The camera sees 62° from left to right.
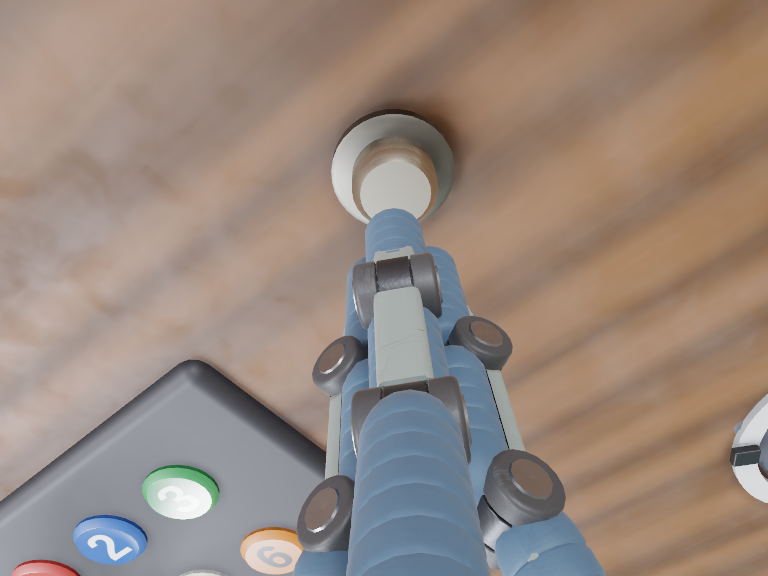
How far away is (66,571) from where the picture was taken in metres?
0.374

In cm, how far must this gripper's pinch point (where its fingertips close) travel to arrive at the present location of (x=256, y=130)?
10.4

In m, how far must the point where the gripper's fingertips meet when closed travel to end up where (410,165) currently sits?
0.067

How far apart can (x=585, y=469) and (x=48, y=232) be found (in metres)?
0.296

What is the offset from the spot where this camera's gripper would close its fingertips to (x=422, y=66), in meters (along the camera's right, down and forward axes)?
(0.009, -0.078, 0.057)

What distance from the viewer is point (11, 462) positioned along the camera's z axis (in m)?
0.339

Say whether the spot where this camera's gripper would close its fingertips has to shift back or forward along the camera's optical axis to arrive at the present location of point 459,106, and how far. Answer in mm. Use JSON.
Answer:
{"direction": "forward", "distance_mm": 66}

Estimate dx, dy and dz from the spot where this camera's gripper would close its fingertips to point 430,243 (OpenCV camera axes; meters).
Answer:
(0.015, -0.016, 0.099)

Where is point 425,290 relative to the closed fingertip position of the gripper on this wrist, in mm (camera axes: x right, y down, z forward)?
(4, 3, -41)

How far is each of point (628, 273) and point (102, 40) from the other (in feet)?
0.758

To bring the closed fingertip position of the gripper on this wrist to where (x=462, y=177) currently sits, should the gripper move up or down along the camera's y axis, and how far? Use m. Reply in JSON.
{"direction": "up", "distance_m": 0.042}

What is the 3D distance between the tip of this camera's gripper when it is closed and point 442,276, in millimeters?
13

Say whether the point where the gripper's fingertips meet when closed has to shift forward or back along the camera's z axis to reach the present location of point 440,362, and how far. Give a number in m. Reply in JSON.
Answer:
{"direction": "back", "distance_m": 0.052}

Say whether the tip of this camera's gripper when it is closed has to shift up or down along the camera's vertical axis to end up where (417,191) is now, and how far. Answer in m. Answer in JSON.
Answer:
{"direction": "up", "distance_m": 0.033}

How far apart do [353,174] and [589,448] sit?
0.211 m

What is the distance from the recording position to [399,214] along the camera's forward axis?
0.562ft

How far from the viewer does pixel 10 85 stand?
0.231 m

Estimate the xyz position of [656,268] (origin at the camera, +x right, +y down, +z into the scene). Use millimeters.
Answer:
(121, -9, 286)

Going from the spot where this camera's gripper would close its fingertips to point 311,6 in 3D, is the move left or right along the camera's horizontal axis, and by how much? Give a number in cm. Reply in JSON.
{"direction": "left", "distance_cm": 2.9}

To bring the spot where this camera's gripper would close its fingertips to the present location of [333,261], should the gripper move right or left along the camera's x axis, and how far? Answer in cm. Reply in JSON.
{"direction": "left", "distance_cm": 2.6}
